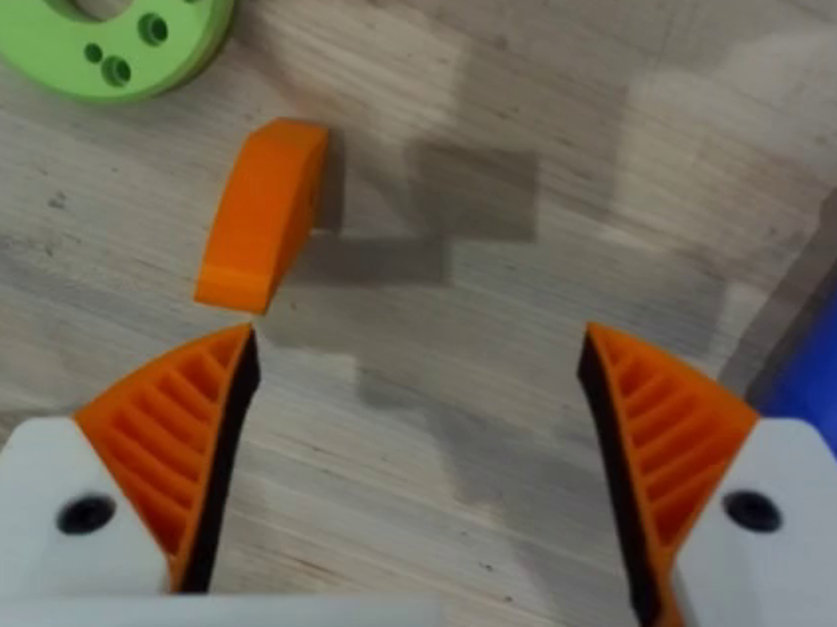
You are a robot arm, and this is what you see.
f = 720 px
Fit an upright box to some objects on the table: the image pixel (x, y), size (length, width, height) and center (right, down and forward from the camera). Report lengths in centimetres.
orange plastic part: [268, 206]; [4.2, 2.3, 8.8]; [-4.5, -3.7, 23.1] cm

